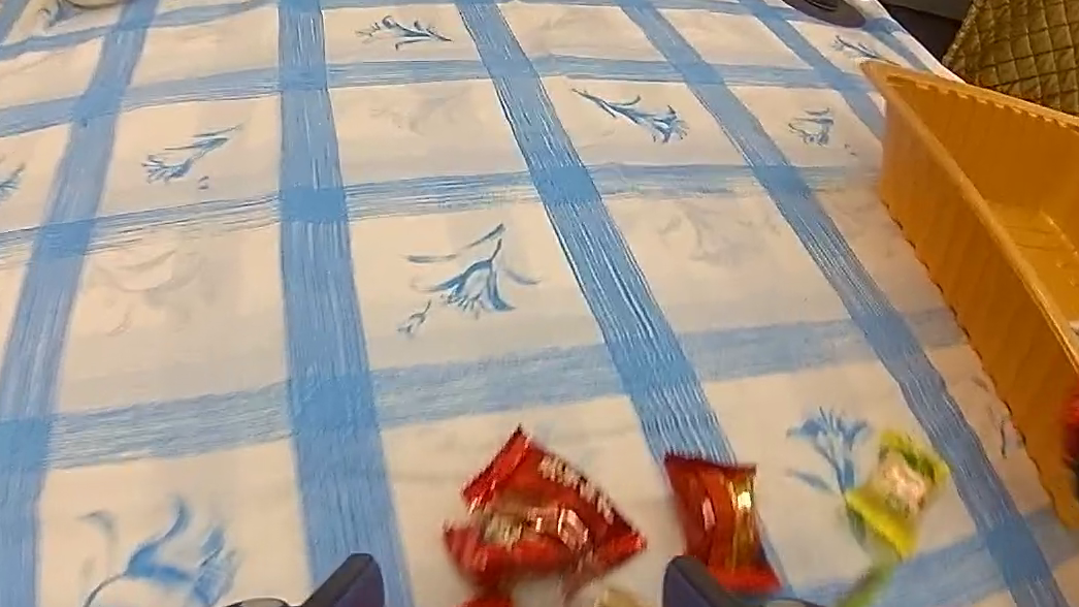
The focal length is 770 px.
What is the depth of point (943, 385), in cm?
30.4
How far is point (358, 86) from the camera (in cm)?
38.9
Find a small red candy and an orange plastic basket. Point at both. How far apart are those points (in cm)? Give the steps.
Small red candy: pixel (713, 496), depth ≈ 23.4 cm
Orange plastic basket: pixel (1028, 221), depth ≈ 41.1 cm
Offset across the image ≈ 30.0 cm
Depth offset = 41.1 - 23.4 = 17.7 cm
Distance = √(offset across the image² + depth offset²) = √(30.0² + 17.7²) = 34.8 cm
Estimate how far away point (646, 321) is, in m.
0.302
